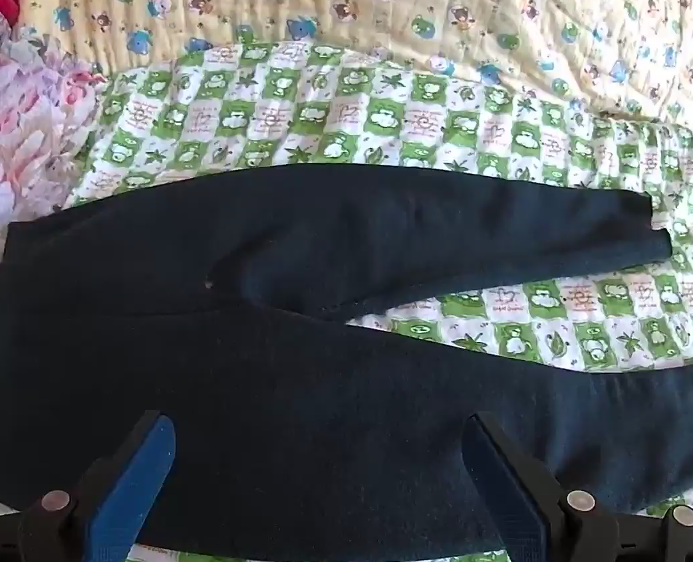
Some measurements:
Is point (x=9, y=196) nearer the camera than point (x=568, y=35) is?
Yes
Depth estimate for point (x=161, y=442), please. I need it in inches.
About 3.7 inches
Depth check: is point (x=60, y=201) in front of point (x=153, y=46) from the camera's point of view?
Yes
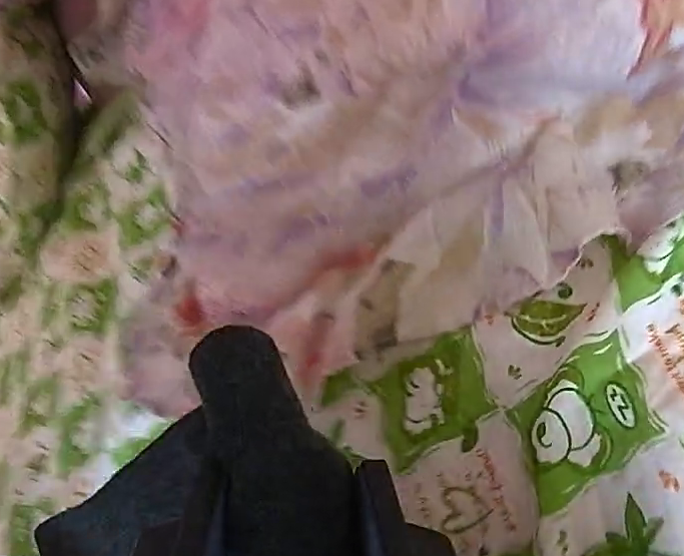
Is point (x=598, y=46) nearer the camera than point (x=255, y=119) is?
Yes
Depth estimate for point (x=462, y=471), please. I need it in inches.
About 7.3 inches
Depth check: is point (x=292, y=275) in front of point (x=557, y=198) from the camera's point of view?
No
